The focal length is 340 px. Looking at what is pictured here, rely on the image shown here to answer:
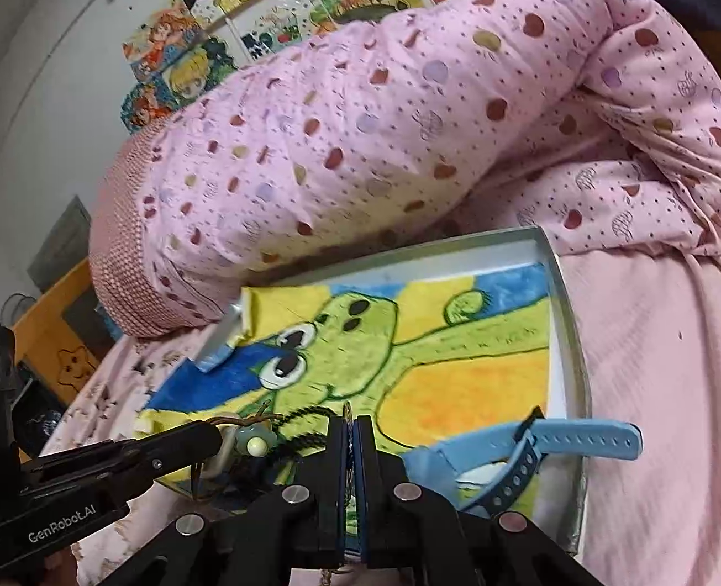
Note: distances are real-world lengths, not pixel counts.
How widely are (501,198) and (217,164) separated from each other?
1.016ft

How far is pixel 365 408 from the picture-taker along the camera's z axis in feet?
0.749

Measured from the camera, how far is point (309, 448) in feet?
0.719

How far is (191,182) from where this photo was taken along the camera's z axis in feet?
1.199

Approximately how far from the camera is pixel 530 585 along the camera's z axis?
0.040 metres

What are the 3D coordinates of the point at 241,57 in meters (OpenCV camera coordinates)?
(-0.348, -0.746, 0.818)

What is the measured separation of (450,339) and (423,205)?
0.399ft

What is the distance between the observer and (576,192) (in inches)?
9.77

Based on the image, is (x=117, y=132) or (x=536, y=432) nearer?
(x=536, y=432)

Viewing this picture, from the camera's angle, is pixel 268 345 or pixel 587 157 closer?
pixel 587 157

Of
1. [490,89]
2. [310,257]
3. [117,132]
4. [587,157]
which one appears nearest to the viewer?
[490,89]

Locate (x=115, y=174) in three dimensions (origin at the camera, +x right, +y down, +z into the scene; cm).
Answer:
(-44.4, -23.9, 48.1)

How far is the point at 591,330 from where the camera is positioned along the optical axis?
7.55 inches

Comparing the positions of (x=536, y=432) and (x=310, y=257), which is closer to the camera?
(x=536, y=432)

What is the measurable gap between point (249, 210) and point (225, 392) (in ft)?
0.611

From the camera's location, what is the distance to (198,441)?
14.5 centimetres

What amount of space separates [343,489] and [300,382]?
209mm

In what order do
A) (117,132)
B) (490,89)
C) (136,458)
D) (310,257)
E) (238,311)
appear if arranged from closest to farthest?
(136,458) → (490,89) → (310,257) → (238,311) → (117,132)

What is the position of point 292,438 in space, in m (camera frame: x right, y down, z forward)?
(-0.050, 0.106, 0.230)

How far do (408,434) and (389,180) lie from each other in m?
0.189

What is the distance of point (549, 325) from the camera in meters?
0.213

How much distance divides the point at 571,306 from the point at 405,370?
0.126m

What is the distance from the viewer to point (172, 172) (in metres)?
0.382
